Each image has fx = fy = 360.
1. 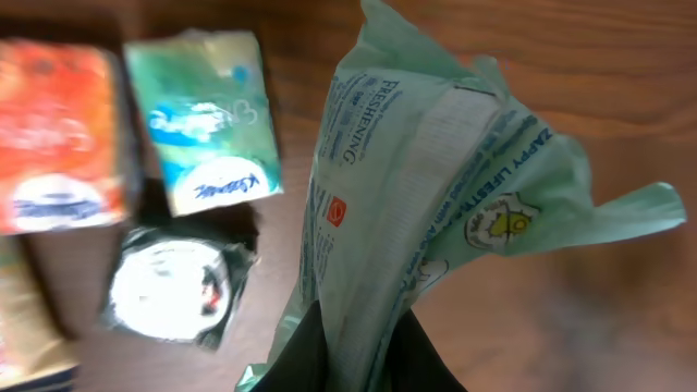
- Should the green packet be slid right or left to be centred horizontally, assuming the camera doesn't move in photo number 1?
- right
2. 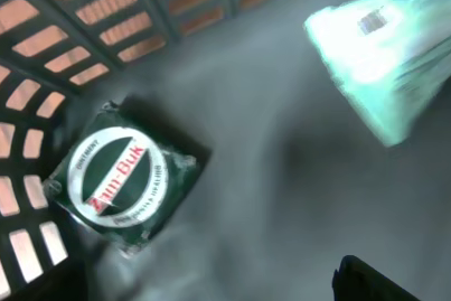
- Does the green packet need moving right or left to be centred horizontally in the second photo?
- right
